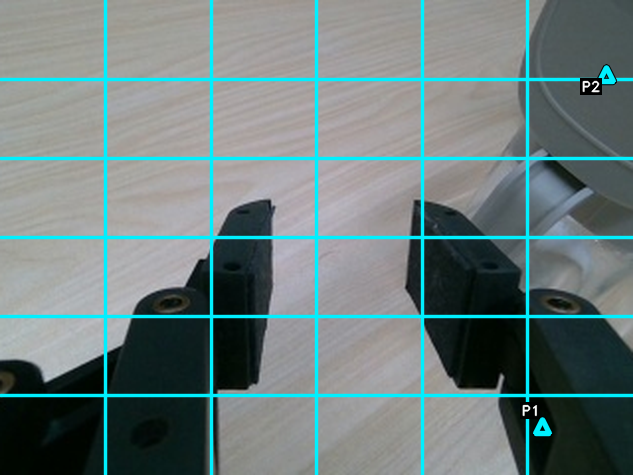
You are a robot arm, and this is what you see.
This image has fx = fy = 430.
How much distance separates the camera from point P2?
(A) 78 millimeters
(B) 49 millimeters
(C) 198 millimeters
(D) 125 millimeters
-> (D)
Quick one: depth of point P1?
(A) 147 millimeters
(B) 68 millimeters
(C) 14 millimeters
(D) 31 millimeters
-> (B)
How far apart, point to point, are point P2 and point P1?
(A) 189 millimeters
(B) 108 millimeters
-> (B)
